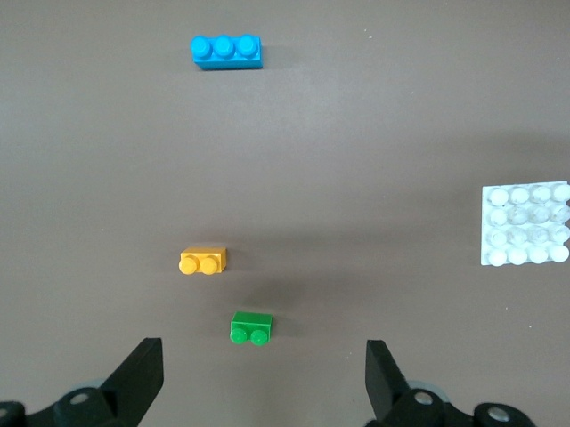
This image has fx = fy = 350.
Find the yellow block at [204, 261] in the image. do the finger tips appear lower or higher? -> lower
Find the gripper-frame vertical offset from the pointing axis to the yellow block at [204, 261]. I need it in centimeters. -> down by 3.5 centimeters
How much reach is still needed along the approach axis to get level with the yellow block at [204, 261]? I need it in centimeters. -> 34.8 centimeters
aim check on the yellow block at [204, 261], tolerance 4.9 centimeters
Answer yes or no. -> no
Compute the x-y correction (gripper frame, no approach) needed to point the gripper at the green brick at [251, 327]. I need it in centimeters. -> left by 4.7 centimeters and down by 14.3 centimeters
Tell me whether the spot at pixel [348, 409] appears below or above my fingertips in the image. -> below
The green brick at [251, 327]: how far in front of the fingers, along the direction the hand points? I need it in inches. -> 14.3 inches
